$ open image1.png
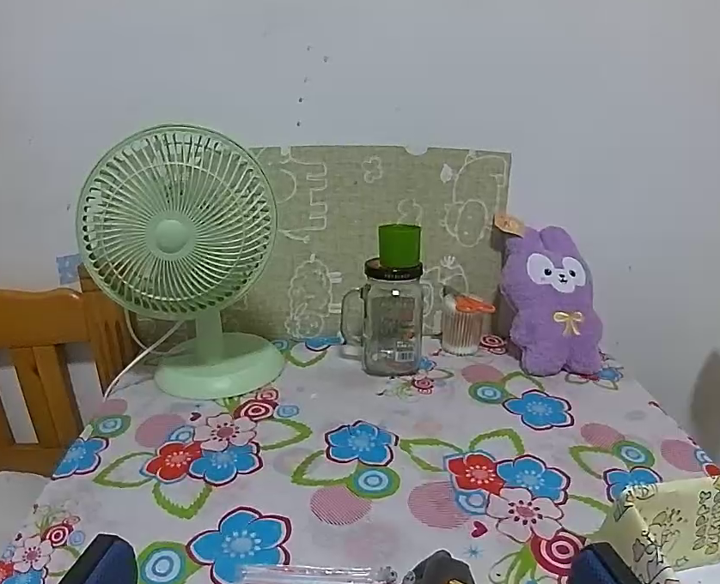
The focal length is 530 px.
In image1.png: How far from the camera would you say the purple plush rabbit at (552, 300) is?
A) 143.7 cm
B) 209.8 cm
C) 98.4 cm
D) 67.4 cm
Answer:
D
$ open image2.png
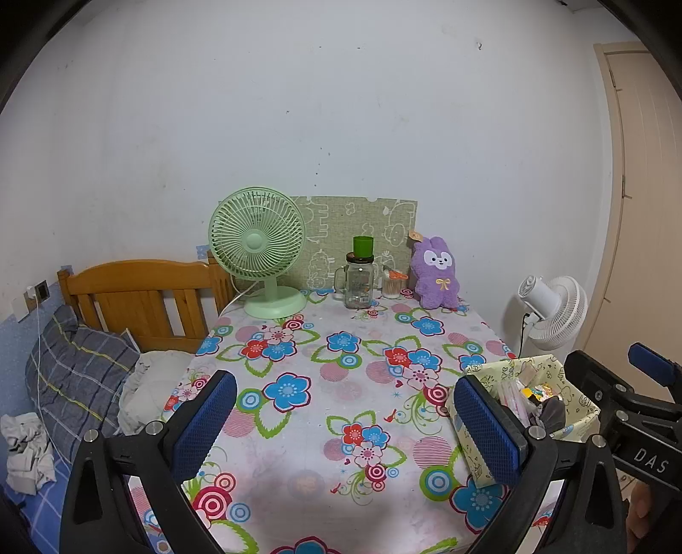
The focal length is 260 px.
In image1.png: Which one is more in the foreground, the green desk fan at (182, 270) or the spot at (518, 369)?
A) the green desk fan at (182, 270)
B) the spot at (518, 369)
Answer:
A
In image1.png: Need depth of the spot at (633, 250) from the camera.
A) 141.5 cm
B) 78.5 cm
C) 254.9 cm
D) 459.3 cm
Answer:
B
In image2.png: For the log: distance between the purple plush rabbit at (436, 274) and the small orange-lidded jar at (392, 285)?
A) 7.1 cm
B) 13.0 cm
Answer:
B
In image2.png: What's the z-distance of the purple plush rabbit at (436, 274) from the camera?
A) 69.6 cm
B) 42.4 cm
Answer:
A
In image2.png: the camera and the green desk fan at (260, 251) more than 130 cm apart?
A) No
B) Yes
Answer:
A
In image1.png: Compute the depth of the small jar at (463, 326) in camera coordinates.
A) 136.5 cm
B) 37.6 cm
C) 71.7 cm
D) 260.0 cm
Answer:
C
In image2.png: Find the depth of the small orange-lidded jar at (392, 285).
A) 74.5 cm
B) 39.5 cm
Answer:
A
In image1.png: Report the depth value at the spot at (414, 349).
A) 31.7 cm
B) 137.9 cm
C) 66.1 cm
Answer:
C
